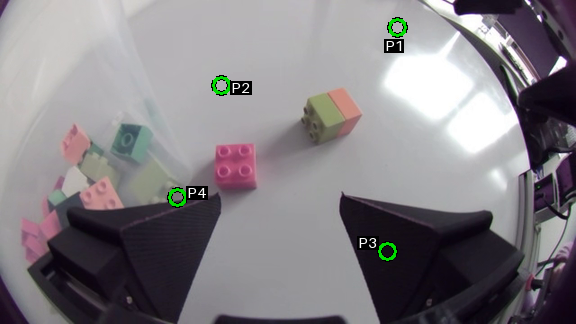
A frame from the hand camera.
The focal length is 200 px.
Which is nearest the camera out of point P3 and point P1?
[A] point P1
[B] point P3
B
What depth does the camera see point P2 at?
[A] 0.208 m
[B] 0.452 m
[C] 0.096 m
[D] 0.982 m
A
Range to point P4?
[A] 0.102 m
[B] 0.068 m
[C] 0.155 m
C
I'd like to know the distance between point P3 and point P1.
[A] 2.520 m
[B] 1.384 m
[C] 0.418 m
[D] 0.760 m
C
